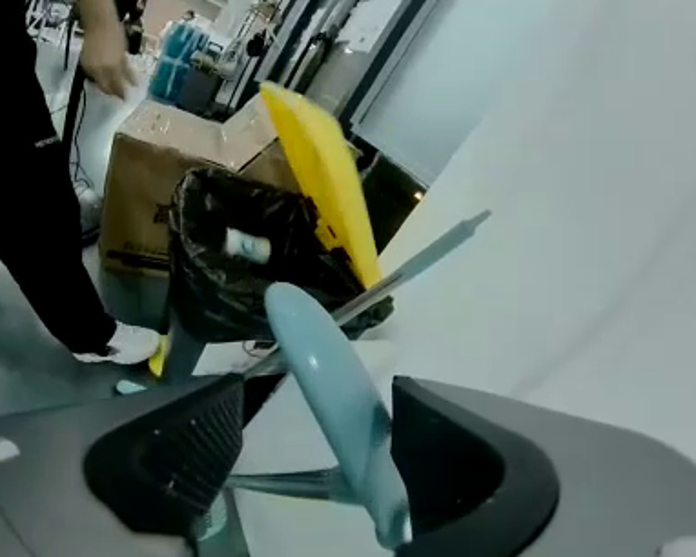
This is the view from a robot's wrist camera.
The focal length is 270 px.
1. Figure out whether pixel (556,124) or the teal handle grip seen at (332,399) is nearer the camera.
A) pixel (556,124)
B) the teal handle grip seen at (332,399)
B)
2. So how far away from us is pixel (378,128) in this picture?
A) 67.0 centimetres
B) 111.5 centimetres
B)
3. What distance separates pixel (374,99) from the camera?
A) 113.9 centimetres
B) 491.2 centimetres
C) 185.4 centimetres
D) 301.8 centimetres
A)
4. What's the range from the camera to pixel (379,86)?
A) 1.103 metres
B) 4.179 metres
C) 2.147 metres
A)
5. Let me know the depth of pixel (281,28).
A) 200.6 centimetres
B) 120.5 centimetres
A)
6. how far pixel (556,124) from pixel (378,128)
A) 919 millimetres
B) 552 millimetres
A)
